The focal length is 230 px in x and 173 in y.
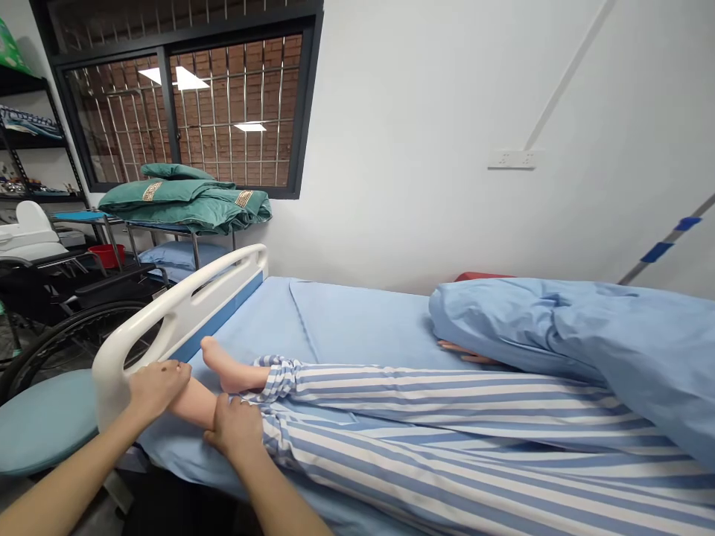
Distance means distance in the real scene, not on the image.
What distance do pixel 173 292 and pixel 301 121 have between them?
135.3 cm

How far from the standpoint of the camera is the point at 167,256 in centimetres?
121.1

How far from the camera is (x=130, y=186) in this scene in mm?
894

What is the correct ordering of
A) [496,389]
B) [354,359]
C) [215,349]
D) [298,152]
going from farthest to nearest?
[298,152] > [354,359] > [496,389] > [215,349]

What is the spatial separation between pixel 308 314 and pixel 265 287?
271 mm

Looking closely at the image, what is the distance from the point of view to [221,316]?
2.080ft

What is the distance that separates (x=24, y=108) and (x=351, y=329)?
8.695 ft

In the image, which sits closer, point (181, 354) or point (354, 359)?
point (181, 354)

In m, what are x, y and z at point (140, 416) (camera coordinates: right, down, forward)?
(-0.280, 0.273, 0.231)

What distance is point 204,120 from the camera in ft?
5.81

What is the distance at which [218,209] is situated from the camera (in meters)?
0.96

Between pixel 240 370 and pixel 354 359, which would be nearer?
pixel 240 370

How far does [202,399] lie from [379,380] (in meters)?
0.35

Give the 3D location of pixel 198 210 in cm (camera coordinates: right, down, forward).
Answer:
(-69.1, -35.6, 87.7)

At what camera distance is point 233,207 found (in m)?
1.03

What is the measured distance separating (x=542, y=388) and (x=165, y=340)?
0.78m

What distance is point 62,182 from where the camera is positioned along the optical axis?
1.20m

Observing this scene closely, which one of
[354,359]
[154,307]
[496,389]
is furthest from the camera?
[354,359]

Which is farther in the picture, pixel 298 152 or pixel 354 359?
pixel 298 152

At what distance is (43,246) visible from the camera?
708mm

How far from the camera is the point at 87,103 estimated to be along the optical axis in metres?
1.06

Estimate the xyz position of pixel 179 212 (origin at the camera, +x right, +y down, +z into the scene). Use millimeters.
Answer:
(-839, -373, 911)

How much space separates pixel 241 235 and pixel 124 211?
2.480 ft
